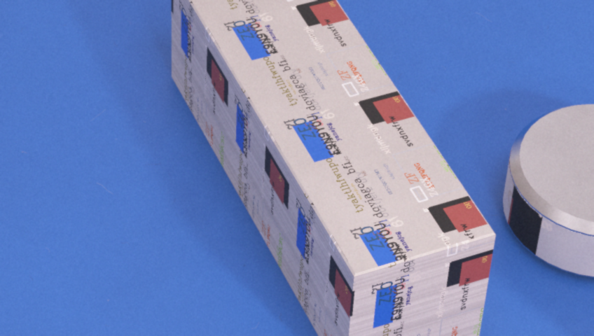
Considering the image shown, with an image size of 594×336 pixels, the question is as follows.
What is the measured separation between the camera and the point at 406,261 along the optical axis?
0.798 meters

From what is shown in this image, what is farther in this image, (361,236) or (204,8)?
(204,8)

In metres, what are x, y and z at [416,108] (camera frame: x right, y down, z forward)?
(0.058, -0.029, 0.961)

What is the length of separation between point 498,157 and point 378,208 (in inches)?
5.48

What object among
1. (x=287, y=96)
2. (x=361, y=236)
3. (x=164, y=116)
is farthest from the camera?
(x=164, y=116)

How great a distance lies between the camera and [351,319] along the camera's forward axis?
0.809 m

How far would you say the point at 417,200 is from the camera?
821 mm

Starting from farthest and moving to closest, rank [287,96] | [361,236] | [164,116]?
[164,116], [287,96], [361,236]

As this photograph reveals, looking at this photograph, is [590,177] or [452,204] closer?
[452,204]

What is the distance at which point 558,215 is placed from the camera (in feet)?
2.844

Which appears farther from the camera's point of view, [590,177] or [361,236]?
[590,177]

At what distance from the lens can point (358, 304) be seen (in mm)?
804

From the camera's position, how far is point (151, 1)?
1010 mm

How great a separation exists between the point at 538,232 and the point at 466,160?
7.2cm

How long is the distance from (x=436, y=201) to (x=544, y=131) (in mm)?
102

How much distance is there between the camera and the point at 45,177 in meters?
0.917

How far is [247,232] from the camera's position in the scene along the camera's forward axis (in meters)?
0.898

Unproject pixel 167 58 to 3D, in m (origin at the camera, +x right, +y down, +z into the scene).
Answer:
(-0.064, -0.054, 0.979)

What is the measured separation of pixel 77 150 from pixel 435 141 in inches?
6.70

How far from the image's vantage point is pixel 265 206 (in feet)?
2.881

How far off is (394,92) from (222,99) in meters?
0.082

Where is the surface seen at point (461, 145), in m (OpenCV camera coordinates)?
(0.079, -0.011, 0.944)

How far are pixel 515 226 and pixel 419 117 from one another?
90 millimetres
